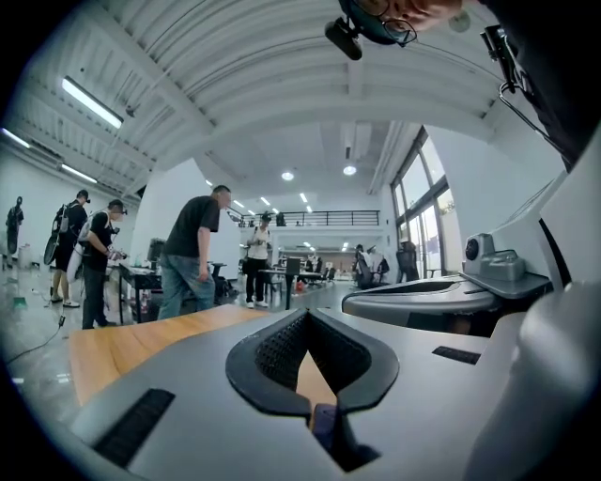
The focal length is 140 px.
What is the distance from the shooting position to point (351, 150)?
15.868 feet

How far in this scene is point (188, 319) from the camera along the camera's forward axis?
1.891 ft

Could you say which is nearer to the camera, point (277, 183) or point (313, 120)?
point (313, 120)

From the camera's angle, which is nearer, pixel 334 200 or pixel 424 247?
pixel 424 247

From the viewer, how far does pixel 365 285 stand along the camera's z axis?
2.766 metres

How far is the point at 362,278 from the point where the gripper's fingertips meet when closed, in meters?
3.132

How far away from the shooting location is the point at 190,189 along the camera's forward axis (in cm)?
299.8

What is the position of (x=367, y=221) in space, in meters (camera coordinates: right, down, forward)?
(2.961, -0.820, 6.312)

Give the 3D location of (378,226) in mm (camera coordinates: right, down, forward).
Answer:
(3403, -541, 6054)

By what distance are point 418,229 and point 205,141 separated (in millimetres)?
5391

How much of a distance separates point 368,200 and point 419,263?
12.652 feet

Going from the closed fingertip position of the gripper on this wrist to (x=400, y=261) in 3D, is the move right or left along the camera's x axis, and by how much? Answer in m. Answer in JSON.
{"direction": "right", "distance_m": 1.605}

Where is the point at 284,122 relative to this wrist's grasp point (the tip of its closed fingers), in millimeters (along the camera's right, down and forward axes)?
(-243, -1393, 1251)

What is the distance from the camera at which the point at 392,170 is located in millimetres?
4835

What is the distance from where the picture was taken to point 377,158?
4985mm

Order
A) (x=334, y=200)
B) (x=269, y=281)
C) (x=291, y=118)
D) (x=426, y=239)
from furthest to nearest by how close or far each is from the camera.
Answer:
(x=334, y=200), (x=426, y=239), (x=269, y=281), (x=291, y=118)

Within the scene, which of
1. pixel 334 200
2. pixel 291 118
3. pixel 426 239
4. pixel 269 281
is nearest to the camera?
pixel 291 118

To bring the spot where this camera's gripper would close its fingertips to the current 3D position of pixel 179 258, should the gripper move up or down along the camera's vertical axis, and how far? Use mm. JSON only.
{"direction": "down", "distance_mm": 112}

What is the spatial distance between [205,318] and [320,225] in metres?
6.046

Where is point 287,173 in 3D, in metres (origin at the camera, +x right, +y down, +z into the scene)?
(-0.769, -3.029, 6.201)

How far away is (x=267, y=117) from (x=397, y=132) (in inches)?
168.62

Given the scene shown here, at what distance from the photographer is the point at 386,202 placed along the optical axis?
559.5 cm

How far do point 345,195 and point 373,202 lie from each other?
139.8cm

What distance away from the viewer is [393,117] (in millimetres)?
1115

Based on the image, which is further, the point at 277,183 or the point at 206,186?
the point at 277,183

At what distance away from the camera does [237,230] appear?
5535mm

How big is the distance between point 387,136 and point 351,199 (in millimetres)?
3233
